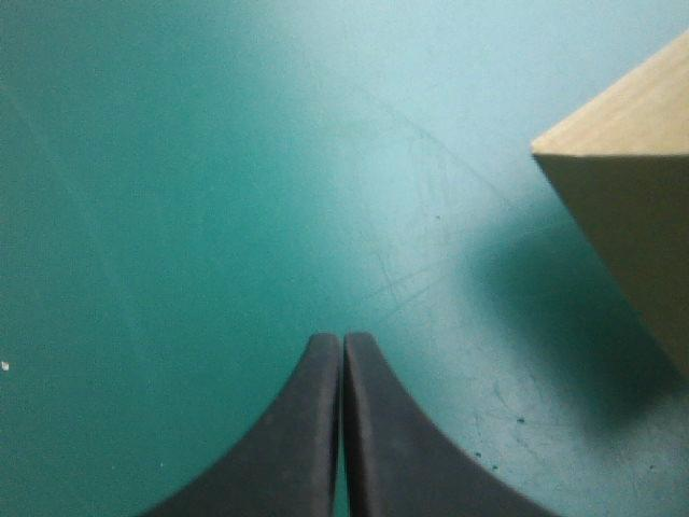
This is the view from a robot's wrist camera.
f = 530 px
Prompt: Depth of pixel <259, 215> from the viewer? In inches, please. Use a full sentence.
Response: Pixel <259, 215> lies at roughly 13.4 inches from the camera.

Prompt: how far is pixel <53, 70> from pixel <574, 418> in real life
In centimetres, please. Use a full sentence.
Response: A straight line from pixel <574, 418> to pixel <53, 70> would be 40.1 centimetres long.

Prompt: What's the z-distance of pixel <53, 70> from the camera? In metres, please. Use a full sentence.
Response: From the lens, pixel <53, 70> is about 0.375 metres away.

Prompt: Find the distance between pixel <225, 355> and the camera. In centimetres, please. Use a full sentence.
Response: The range from the camera to pixel <225, 355> is 32.4 centimetres.

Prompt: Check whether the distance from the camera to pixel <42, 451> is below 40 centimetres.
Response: yes

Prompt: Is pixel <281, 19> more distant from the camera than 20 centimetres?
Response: yes

